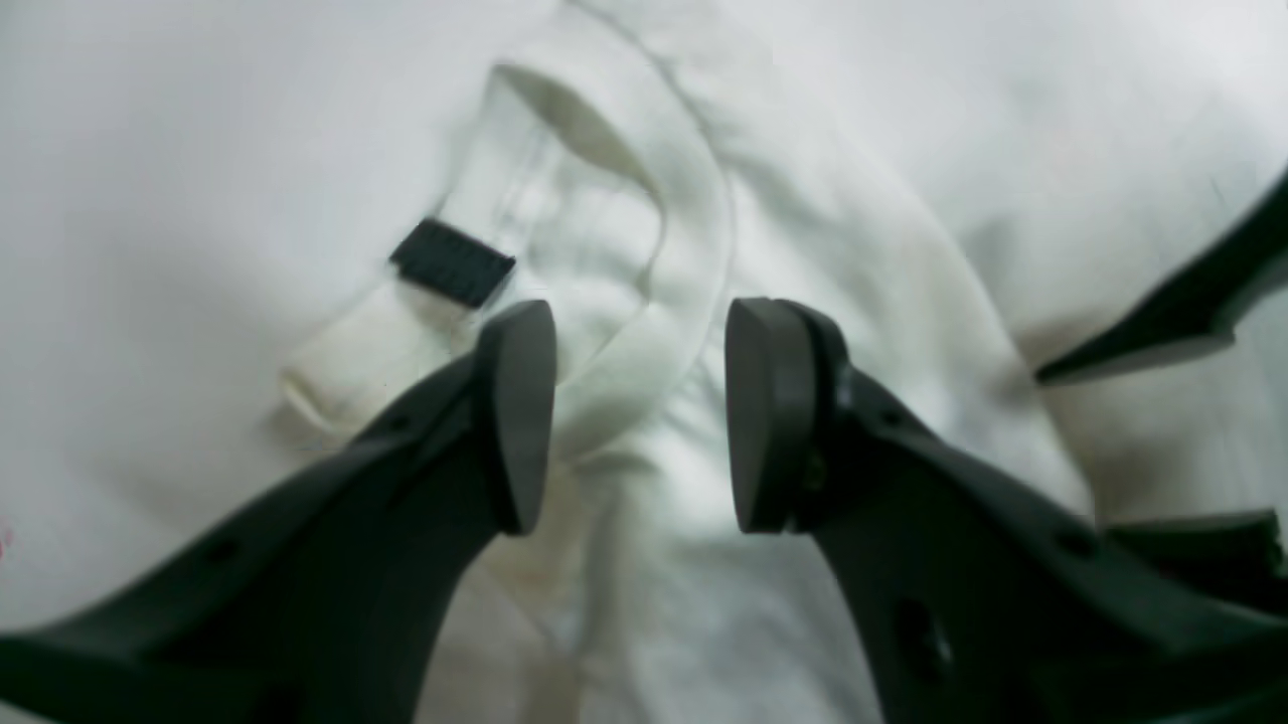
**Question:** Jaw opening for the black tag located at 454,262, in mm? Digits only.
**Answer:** 26

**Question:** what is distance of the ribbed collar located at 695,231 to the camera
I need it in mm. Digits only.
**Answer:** 198

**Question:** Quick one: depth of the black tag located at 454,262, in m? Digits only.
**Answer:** 0.214

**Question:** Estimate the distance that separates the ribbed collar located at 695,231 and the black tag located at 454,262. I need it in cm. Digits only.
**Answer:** 9.5

